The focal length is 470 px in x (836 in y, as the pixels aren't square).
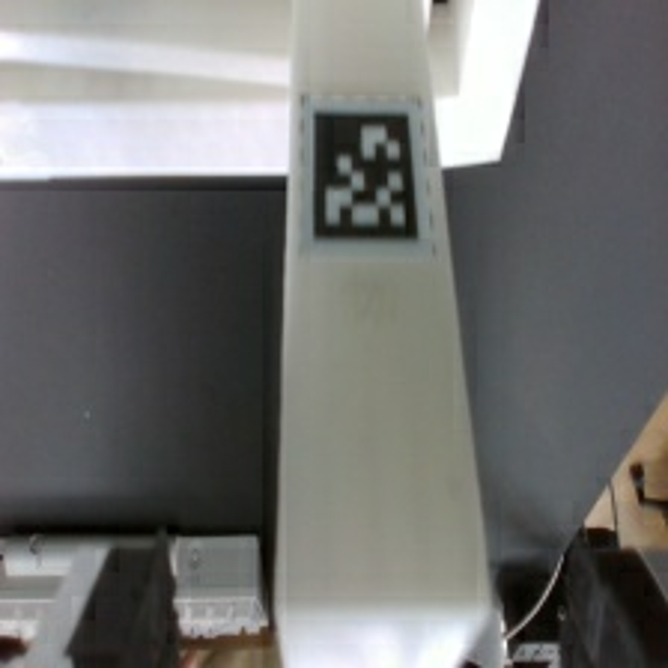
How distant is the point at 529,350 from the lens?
11.99 inches

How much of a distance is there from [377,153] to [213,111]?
9.0cm

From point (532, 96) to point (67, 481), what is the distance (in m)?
0.38

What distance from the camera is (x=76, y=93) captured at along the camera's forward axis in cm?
16.6

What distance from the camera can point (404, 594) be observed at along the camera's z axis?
0.07 meters

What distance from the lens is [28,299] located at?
10.69 inches

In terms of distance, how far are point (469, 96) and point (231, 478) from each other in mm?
284

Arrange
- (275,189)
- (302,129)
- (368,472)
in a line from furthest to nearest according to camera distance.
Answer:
(275,189)
(302,129)
(368,472)

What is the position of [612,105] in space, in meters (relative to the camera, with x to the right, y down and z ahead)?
(0.122, -0.056, 0.211)

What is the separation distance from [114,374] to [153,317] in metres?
0.05

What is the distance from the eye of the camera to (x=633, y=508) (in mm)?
2466

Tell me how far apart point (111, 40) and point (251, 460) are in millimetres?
245

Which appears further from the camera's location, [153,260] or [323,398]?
[153,260]

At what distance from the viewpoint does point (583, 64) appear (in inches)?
7.86

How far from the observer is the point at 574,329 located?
0.965 feet

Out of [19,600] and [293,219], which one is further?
[19,600]

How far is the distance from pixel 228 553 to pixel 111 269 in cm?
23.2

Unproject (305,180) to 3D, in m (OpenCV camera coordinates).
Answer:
(-0.007, -0.017, 0.095)

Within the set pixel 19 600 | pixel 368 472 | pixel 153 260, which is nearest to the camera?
pixel 368 472

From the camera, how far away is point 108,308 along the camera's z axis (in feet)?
0.91

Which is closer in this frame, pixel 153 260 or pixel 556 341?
pixel 153 260

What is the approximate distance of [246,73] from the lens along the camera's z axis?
162 mm

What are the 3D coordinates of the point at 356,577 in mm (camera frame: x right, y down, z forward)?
(3, 20, 68)
